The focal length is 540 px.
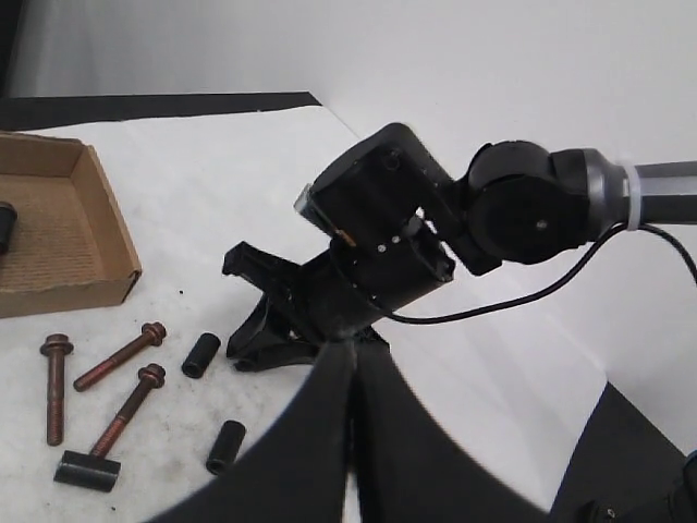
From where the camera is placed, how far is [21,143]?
1.464ft

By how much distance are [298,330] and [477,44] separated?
1.637 ft

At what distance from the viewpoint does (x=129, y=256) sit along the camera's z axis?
41.6 centimetres

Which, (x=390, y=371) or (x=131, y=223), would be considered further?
(x=131, y=223)

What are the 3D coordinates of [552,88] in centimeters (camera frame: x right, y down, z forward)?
(25.2, -18.5, 67.2)

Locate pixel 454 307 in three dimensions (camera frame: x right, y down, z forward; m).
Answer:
(0.130, 0.086, 0.664)

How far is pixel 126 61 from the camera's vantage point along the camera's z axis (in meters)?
1.144

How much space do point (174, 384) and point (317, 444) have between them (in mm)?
361

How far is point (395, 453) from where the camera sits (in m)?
0.075

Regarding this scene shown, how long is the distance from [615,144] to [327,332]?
0.465m

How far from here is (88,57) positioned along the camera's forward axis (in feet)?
3.983

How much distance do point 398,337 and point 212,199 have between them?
24.6 cm

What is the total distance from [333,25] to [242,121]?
0.771 ft

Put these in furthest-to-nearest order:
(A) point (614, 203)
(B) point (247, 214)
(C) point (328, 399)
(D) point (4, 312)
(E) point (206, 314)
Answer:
(B) point (247, 214)
(E) point (206, 314)
(D) point (4, 312)
(A) point (614, 203)
(C) point (328, 399)

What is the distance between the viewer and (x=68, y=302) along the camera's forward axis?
392mm

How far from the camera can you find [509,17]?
67.8cm

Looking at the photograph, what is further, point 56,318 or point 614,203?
point 56,318

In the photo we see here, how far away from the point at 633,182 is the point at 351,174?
171 millimetres

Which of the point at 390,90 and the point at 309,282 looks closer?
the point at 309,282

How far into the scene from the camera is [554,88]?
67.0 centimetres

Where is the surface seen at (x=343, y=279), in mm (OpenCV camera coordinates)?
(-4, 28, 355)

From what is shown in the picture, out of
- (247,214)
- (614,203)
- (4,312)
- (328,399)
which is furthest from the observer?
(247,214)

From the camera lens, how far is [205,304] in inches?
18.60
